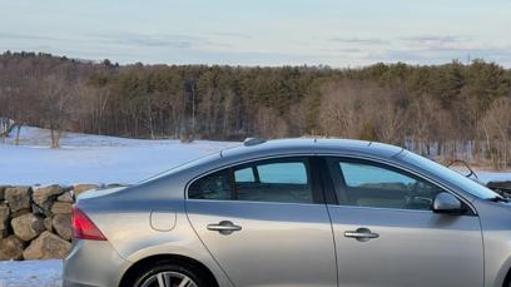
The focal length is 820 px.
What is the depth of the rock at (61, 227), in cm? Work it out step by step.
Endpoints: (66, 214), (66, 240)
True size ≈ 31.4 cm
Apparent size = 240 - 214 = 26 px
Distance from the camera = focal length · true size / apparent size = 820 · 31.4 / 26 = 990.3 cm
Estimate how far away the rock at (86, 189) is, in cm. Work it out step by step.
Endpoints: (74, 197), (98, 185)
True size ≈ 32.3 cm
Apparent size = √((98 - 74)² + (197 - 185)²) = 27 px
Distance from the camera = focal length · true size / apparent size = 820 · 32.3 / 27 = 981.0 cm
